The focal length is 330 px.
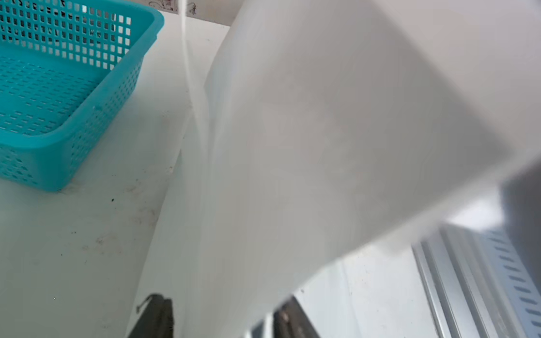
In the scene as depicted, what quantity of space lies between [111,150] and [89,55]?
0.530 feet

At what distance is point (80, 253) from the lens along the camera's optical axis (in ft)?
0.949

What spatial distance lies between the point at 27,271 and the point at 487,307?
17.45 inches

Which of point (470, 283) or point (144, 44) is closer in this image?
point (144, 44)

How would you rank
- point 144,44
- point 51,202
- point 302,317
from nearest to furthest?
1. point 302,317
2. point 51,202
3. point 144,44

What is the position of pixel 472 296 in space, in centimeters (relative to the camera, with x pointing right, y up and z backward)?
(20.4, -11.9, -38.8)

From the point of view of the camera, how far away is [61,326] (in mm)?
253

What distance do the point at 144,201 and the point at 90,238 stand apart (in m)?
0.062

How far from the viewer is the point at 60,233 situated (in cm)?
29.4

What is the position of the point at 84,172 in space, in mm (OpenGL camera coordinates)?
(-207, -4, -339)

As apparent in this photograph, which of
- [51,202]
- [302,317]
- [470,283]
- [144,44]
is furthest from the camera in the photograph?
[470,283]

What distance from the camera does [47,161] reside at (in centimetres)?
26.4

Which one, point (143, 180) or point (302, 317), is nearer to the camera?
point (302, 317)

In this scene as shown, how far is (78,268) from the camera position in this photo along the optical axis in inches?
11.06

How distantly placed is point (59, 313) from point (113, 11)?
336 millimetres

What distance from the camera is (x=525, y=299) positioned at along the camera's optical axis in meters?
0.404

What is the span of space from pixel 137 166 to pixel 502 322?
404 mm

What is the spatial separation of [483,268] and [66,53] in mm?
588

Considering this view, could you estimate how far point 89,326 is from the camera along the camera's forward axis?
25.9 centimetres

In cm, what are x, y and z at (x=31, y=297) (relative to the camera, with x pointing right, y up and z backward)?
(-19.7, -9.8, -25.7)

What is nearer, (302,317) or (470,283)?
(302,317)

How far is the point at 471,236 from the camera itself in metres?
0.440

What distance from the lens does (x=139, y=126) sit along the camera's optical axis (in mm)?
404
